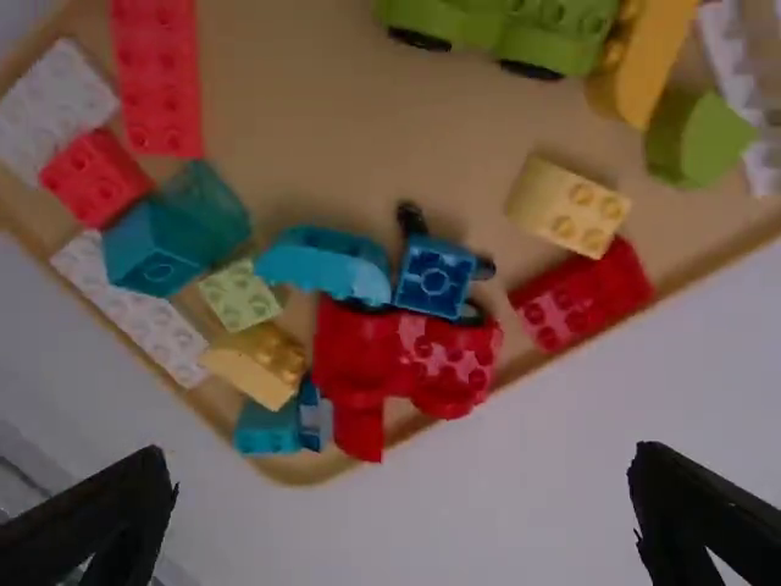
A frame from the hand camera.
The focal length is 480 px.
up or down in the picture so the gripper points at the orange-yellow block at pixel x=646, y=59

Up

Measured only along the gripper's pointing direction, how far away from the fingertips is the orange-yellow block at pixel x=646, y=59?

Approximately 135 millimetres

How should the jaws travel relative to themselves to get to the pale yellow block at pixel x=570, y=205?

Right by 78 millimetres, then up by 14 millimetres, then forward by 146 millimetres

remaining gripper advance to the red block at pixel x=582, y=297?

Approximately 141 millimetres

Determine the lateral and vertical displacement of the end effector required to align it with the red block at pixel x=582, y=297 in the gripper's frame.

Right by 89 millimetres, then down by 31 millimetres

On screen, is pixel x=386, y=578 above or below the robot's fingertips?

Below

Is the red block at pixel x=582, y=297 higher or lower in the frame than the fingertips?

Higher

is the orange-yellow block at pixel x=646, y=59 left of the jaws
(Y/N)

N

